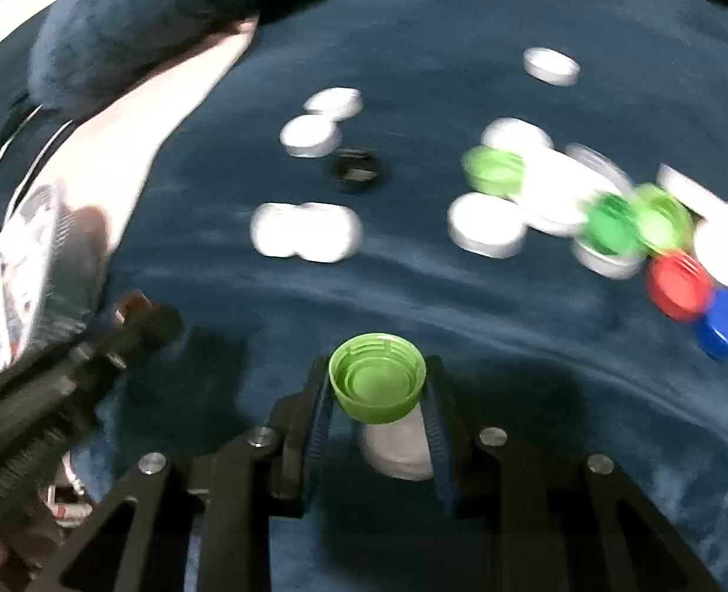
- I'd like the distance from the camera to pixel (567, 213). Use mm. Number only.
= 150
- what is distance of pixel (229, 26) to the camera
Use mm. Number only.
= 397
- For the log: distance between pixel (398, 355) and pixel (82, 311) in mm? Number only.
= 293
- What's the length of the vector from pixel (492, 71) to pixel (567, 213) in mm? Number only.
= 153
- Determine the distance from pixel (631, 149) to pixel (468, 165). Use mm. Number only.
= 109
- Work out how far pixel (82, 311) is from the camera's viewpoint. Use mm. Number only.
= 253
